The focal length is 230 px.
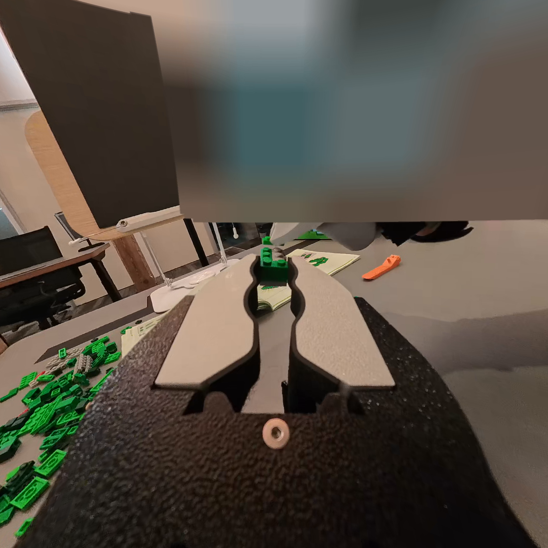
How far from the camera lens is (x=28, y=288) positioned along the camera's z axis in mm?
1307

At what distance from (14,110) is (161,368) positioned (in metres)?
4.29

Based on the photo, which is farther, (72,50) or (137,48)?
(137,48)

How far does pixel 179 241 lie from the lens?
372.3cm

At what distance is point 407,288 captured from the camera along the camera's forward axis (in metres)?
0.28

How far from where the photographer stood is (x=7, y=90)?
2512mm

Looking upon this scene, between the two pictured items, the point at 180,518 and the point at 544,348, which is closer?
the point at 180,518

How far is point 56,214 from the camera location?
2227mm

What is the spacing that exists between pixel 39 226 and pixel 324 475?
165.56 inches

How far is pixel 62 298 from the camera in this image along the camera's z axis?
1962 millimetres

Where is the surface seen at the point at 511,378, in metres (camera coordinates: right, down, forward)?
(0.161, 0.070, 0.155)

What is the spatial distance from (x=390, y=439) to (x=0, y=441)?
359mm

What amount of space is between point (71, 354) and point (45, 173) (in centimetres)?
29.9

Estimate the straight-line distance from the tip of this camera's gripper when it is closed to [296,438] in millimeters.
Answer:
105

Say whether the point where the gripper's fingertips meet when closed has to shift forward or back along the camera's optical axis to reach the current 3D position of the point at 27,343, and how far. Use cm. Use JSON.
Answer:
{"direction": "forward", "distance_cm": 31.4}

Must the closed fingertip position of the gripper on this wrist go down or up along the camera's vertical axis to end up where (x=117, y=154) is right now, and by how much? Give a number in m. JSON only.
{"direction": "up", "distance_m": 0.209}

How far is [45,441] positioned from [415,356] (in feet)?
1.01

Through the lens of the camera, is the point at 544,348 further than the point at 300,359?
Yes

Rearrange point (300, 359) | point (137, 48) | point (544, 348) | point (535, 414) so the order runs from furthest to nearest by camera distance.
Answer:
point (137, 48) > point (544, 348) > point (535, 414) > point (300, 359)

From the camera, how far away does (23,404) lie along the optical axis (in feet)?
0.91

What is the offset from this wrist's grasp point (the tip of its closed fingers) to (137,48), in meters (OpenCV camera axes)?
(-0.267, -0.433, 0.306)

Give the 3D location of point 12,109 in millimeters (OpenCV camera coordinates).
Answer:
(-2955, -1856, 2597)

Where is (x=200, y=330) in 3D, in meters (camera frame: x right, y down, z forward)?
(-0.025, 0.020, 0.079)

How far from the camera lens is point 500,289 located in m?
0.24

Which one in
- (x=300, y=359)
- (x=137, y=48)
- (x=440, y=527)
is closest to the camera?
(x=440, y=527)

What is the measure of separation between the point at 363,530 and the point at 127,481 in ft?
0.14

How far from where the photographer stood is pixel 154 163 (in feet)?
1.45
